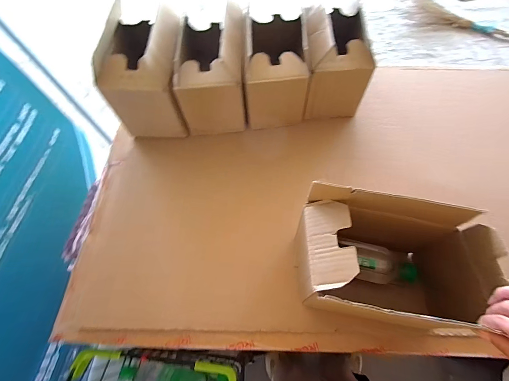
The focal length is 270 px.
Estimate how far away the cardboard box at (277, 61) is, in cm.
61.2
